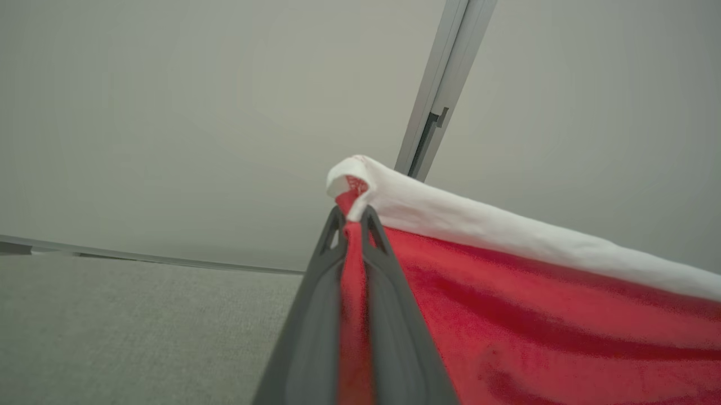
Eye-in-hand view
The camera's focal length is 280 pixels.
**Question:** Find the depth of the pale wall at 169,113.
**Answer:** Somewhere near 43.5 centimeters.

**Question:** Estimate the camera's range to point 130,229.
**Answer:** Its depth is about 47.8 centimeters.

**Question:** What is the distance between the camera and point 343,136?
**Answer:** Roughly 46.1 centimeters.

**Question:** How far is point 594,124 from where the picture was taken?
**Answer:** 45.0 centimeters.

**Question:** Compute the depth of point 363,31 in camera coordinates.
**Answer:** Somewhere near 38.2 centimeters.

